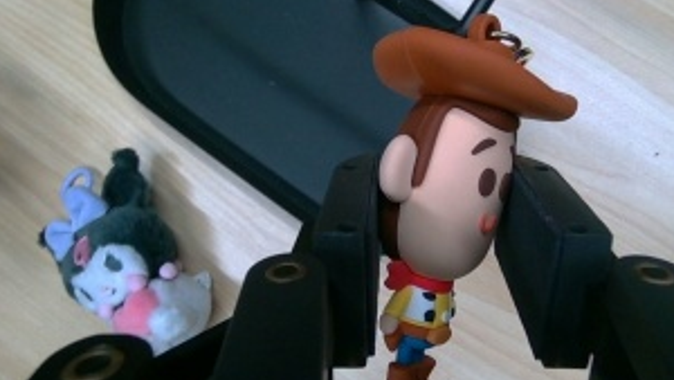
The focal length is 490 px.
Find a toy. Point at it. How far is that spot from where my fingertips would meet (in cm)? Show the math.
Where the fingertips would meet: at (439, 206), depth ≈ 11.2 cm
Toy: at (113, 243), depth ≈ 28.5 cm
Ahead = object depth - fingertip depth = 28.5 - 11.2 = 17.3 cm
Right of the fingertips ≈ -17.7 cm
Down from the fingertips ≈ 3.3 cm
Distance = sqrt(ahead^2 + right^2 + down^2) = sqrt(17.3^2 + (-17.7)^2 + 3.3^2) = 25.0 cm
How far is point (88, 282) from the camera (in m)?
0.287
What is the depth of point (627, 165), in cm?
30.8
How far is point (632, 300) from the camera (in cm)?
6.5
